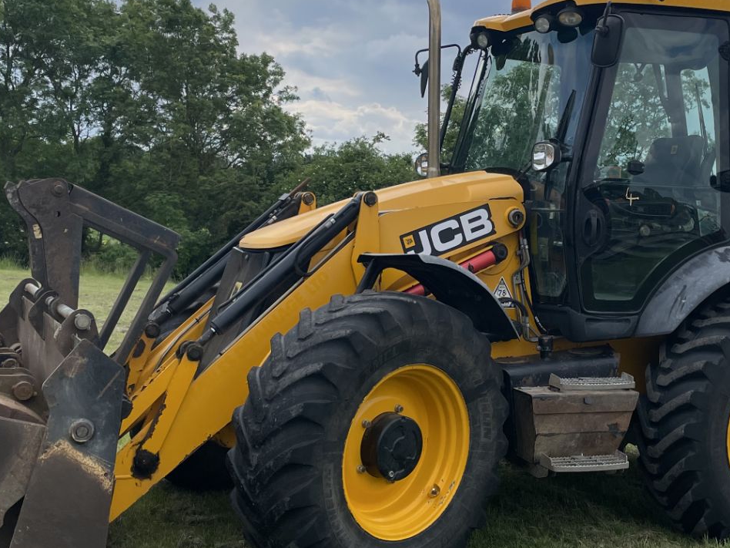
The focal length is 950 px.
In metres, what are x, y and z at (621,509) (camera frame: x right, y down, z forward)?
(1.43, 1.31, 5.21)

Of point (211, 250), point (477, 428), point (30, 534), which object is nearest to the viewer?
point (30, 534)

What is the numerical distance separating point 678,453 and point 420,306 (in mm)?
1566

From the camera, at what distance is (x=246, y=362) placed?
13.7 feet

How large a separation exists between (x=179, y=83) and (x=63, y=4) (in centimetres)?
480

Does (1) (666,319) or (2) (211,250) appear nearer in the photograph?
(1) (666,319)

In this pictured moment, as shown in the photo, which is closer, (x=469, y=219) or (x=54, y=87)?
(x=469, y=219)

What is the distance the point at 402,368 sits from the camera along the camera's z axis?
3970mm

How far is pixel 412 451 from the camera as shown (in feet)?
13.2

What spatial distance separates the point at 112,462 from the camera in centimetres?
368

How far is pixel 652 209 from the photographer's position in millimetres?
4866

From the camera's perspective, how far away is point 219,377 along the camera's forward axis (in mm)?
4097

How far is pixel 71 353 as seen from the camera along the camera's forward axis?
3725mm

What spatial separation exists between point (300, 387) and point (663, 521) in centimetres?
238

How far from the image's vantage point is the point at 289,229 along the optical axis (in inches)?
194

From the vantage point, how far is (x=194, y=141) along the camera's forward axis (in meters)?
32.7

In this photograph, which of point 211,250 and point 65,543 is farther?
point 211,250

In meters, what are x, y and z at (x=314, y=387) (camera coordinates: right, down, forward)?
(-0.19, 0.44, 3.73)

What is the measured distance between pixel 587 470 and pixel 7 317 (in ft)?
10.6

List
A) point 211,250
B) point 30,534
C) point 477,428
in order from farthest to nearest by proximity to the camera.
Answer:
point 211,250
point 477,428
point 30,534

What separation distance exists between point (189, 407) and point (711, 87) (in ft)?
10.5

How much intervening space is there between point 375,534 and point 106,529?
3.47ft

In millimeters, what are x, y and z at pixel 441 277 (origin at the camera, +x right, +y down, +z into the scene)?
(356, 13, 4337)
